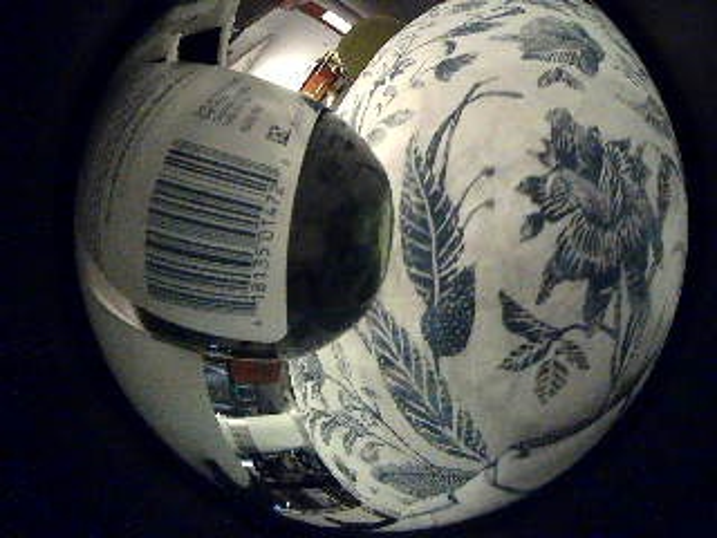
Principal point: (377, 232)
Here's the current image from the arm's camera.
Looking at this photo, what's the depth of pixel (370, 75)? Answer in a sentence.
As far as I can tell, pixel (370, 75) is 183 millimeters from the camera.
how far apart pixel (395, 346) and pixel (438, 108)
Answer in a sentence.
The segment joining pixel (395, 346) and pixel (438, 108) has a length of 137 millimeters.
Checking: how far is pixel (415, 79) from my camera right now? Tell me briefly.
The distance between the lens and pixel (415, 79) is 114 millimeters.
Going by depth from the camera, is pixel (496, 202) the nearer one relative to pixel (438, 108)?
yes
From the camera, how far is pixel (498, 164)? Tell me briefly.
The camera sees pixel (498, 164) at a depth of 60 millimeters.
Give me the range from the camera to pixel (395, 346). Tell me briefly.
The depth of pixel (395, 346) is 71 millimeters.
